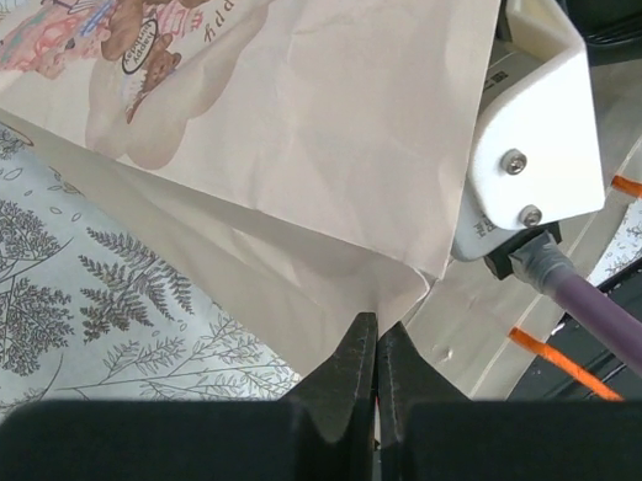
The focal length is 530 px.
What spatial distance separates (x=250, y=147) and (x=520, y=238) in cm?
7.4

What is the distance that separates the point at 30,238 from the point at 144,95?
0.728ft

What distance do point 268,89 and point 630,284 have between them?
15.52 inches

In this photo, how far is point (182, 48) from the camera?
0.166 metres

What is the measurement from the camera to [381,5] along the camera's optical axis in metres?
0.117

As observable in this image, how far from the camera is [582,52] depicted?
104mm

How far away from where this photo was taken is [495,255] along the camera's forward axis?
0.138 metres

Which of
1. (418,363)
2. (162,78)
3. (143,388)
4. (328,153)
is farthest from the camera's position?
(143,388)

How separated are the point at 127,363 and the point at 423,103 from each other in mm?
298

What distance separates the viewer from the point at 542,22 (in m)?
0.114

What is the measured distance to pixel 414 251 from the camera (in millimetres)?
107

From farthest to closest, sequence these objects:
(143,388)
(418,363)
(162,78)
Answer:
(143,388)
(162,78)
(418,363)

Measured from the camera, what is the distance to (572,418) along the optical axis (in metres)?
0.031

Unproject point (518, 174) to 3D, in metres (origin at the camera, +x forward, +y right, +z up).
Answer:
(0.115, 0.044, 0.015)

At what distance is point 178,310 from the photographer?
357 mm

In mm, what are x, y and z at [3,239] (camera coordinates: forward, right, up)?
(345, -191, 1)

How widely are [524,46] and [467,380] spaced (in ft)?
0.439

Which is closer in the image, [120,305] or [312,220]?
[312,220]

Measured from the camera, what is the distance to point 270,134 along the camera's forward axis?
0.131 metres

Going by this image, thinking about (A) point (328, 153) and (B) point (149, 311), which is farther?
(B) point (149, 311)

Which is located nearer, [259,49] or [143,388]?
[259,49]

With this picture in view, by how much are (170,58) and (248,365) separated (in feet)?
0.780

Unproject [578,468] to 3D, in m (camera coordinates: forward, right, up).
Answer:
(0.029, 0.015, -0.014)
